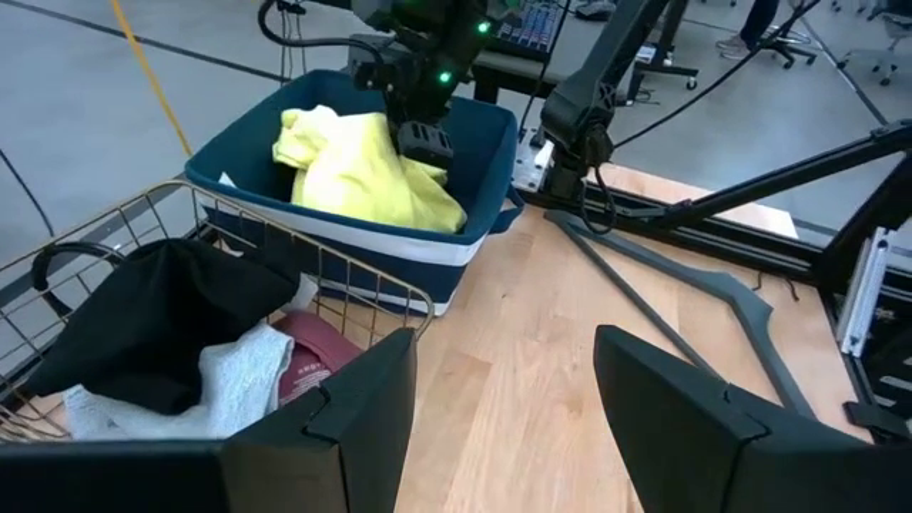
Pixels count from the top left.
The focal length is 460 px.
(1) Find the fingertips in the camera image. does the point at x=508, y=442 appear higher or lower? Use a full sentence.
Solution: In the camera image, the point at x=508, y=442 appears lower than the fingertips.
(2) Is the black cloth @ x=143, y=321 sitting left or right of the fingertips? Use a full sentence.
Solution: Relative to the end effector, the black cloth @ x=143, y=321 falls on the left.
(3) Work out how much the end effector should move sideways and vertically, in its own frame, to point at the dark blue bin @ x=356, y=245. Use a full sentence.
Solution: Move the gripper 10.2 centimeters to the left and 7.1 centimeters down.
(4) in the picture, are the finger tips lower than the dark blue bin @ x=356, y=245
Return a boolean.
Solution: True.
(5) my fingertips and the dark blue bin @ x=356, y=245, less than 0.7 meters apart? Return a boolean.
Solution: True
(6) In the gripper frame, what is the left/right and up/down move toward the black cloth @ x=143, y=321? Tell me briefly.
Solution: Move 21.8 centimeters to the left and 8.4 centimeters down.
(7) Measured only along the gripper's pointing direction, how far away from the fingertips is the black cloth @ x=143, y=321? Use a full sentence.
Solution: The approach-axis offset between the TCP and the black cloth @ x=143, y=321 is 17.1 centimeters.
